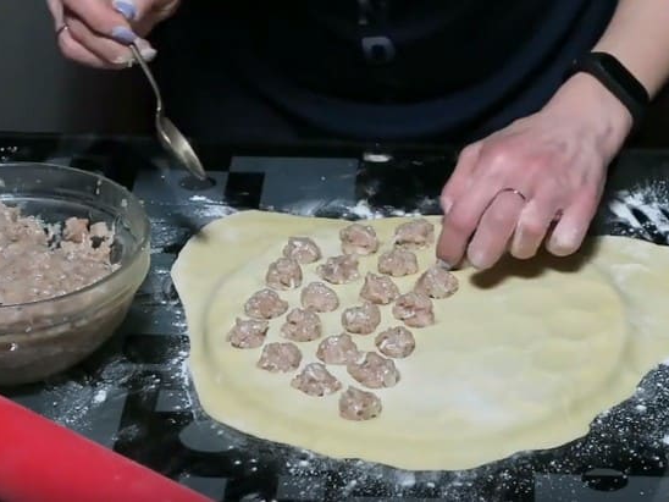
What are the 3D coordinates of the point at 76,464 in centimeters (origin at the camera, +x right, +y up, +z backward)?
(-17, -14, -83)

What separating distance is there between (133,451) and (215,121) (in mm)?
574

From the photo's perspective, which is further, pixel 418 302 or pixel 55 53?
pixel 55 53

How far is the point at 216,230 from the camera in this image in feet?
3.84

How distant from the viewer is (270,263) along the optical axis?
113 cm

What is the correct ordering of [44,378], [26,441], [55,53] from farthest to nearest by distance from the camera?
1. [55,53]
2. [44,378]
3. [26,441]

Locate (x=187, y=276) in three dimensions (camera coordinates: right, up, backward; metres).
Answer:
(-0.13, -0.02, -1.12)

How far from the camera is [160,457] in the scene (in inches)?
36.8

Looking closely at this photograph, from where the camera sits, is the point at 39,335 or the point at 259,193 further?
the point at 259,193

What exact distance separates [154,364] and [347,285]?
184mm

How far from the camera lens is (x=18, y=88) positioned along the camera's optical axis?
203cm

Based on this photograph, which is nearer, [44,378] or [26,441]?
[26,441]

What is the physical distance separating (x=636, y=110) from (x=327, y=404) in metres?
0.42

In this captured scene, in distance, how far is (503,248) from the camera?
1.07 meters

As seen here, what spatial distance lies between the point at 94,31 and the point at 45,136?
0.21 meters

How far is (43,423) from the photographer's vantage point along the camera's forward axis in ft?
2.85

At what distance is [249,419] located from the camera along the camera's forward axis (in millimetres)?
963

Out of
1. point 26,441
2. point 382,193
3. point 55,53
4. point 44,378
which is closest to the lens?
point 26,441

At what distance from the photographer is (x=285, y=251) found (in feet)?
3.73

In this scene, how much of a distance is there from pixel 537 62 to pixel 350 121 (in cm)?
21

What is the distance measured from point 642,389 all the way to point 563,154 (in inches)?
9.1

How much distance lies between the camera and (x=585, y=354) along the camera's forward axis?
3.33ft

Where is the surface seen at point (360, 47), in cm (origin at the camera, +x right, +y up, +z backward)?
(3, 21, -132)
